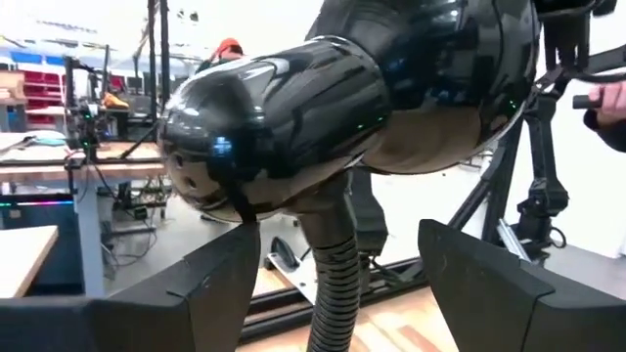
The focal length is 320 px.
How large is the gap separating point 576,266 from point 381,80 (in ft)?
10.464

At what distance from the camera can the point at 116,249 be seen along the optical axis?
7.129ft

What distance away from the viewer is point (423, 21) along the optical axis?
0.115 m

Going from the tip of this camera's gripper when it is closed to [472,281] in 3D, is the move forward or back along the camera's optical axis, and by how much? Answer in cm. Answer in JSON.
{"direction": "back", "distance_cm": 3.3}

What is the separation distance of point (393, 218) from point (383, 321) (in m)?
2.392

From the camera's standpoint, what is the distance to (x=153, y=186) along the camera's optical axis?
2.759 metres

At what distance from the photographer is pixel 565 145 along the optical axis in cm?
284.3

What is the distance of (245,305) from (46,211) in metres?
1.916

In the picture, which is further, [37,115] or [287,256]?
[37,115]

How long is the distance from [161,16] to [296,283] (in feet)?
5.470

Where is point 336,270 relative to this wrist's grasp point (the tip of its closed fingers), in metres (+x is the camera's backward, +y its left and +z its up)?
(-0.022, 0.001, -0.019)

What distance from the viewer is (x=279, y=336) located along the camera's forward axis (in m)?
0.424

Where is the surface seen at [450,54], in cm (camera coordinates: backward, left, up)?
(-11.7, -5.0, 4.6)

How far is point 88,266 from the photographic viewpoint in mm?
1571

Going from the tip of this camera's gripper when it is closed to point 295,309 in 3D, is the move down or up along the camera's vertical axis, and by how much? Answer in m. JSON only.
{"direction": "down", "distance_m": 0.171}

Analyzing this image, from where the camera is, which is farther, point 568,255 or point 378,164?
point 568,255

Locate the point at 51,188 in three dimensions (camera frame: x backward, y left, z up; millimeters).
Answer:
(-1374, 1156, -43)

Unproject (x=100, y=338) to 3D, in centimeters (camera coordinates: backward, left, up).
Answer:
(-3.7, 2.6, -1.9)

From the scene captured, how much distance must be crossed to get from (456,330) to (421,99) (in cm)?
8.0

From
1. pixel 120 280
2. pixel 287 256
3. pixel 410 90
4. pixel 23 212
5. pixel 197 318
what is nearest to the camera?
pixel 197 318

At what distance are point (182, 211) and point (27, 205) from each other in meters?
1.514

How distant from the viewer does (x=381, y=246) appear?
0.493m

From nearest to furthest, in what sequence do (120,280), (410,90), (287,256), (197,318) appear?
(197,318) → (410,90) → (287,256) → (120,280)

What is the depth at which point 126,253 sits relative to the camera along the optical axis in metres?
2.139

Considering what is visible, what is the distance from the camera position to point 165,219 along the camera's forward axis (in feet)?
9.105

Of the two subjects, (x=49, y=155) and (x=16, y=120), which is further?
(x=16, y=120)

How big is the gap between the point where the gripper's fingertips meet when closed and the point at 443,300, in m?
0.037
